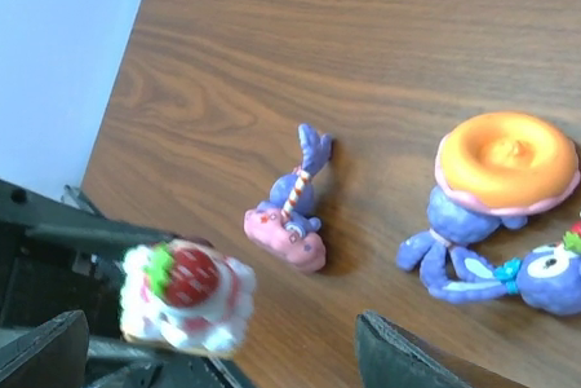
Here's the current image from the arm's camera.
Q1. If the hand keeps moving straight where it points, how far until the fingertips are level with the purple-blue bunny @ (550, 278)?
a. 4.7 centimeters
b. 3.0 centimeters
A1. a.

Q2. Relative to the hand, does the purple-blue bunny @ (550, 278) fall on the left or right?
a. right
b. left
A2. a.

